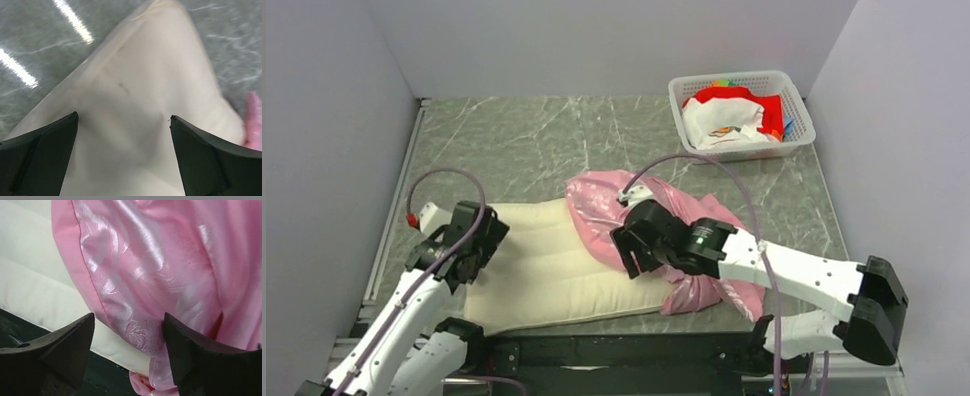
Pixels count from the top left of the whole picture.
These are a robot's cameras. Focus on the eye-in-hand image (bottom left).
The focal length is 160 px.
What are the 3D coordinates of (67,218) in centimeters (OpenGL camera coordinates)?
(-6.7, 8.0, -16.1)

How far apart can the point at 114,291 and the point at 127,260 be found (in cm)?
3.3

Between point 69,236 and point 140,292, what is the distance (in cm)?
9.2

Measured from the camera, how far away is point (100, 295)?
0.152m

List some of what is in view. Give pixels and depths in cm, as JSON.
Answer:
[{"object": "shiny pink pillowcase", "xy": [163, 261], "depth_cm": 15.3}]

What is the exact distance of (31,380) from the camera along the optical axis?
0.062m

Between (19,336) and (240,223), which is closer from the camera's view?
(240,223)

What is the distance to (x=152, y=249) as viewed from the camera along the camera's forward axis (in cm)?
15.2

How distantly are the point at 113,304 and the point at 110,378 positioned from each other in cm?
20.9

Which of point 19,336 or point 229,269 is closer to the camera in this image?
point 229,269

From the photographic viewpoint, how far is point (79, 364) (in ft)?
0.357

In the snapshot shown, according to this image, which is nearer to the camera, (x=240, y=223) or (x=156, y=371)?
(x=240, y=223)

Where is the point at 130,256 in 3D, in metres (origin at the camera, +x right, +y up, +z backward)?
(-0.004, 0.039, -0.156)

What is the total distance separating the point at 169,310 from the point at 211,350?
98 millimetres

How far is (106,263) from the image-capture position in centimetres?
15.6

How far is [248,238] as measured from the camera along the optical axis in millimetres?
144

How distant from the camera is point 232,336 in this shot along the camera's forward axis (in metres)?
0.156

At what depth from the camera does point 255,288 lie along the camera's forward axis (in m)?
0.146
